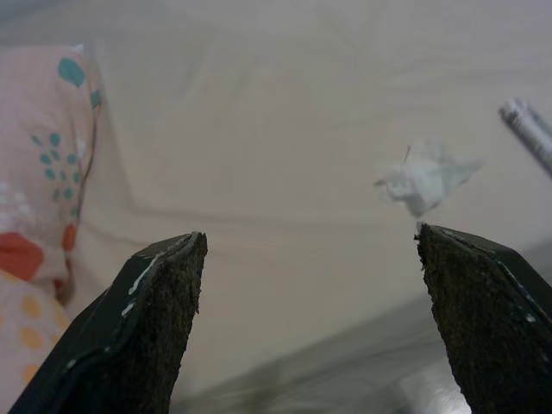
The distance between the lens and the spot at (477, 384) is 75 mm.
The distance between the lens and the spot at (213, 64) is 555 mm.
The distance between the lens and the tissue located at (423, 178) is 367 mm.
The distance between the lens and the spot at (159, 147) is 471 mm.
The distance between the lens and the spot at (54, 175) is 374 mm.
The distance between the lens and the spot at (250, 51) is 556 mm.
